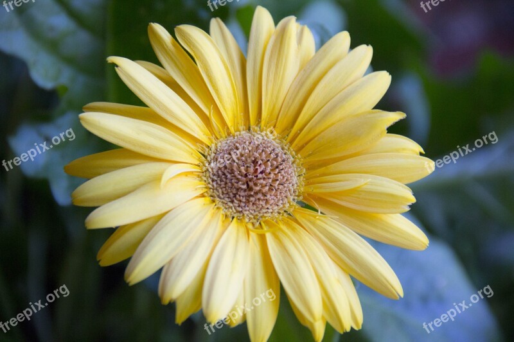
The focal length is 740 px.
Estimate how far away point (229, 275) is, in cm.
15.5
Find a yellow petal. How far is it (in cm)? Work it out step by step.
Pixel: (381, 166)
Opposite edges: (307, 172), (434, 166)
Size in the image = sqrt((434 - 307)**2 + (172 - 166)**2) = 127 px
Real size ~ 3.0 cm
Distance from the camera = focal length * real size / size in the image = 740 * 3.0 / 127 = 17.5 cm
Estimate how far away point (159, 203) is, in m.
0.158
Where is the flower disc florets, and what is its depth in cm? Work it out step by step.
Pixel: (253, 176)
Opposite edges: (204, 162), (299, 188)
Size in the image = sqrt((299 - 204)**2 + (188 - 162)**2) = 98 px
Real size ~ 2.6 cm
Distance from the camera = focal length * real size / size in the image = 740 * 2.6 / 98 = 19.6 cm
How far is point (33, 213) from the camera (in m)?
0.214
